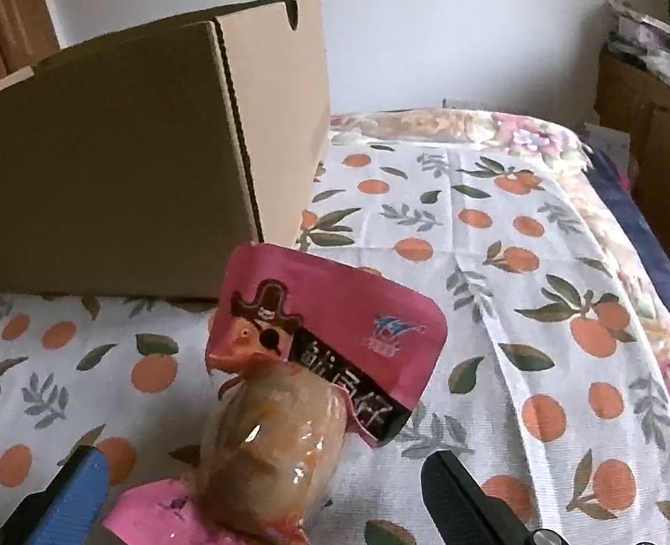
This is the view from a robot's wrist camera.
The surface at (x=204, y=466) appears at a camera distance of 9.9 cm.
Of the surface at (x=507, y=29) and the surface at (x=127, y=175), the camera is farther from the surface at (x=507, y=29).
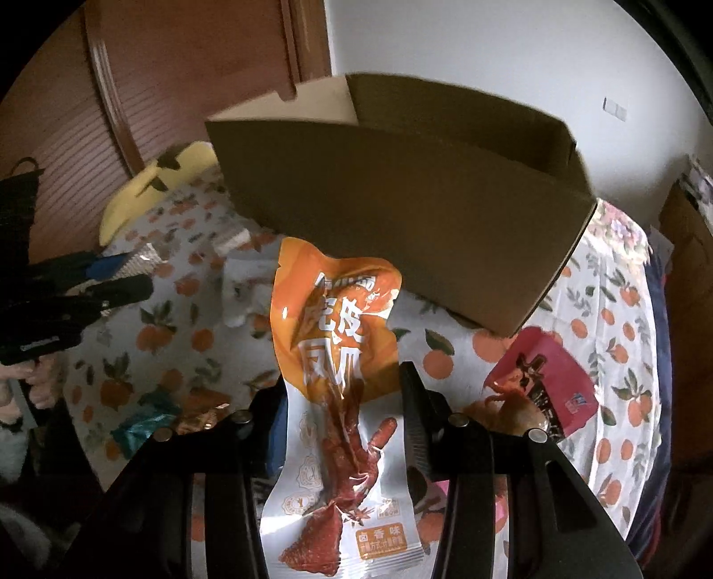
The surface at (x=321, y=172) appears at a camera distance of 16.6 cm.
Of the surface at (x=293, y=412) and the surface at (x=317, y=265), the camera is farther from the surface at (x=317, y=265).
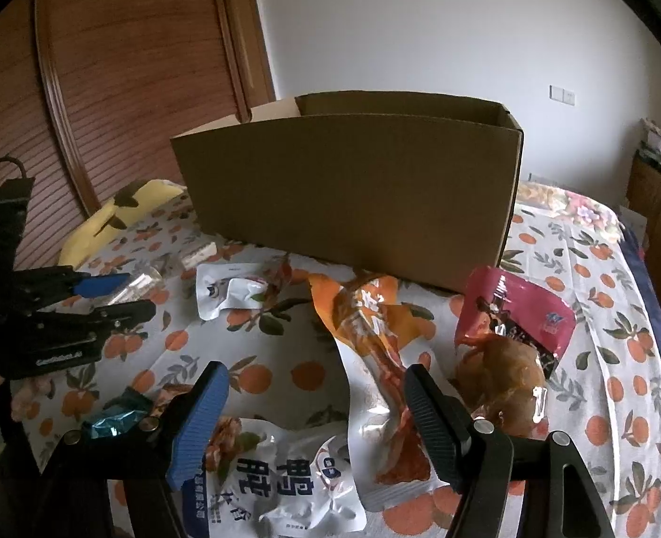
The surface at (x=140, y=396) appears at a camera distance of 14.9 cm.
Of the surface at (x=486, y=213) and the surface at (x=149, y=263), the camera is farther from the surface at (x=149, y=263).
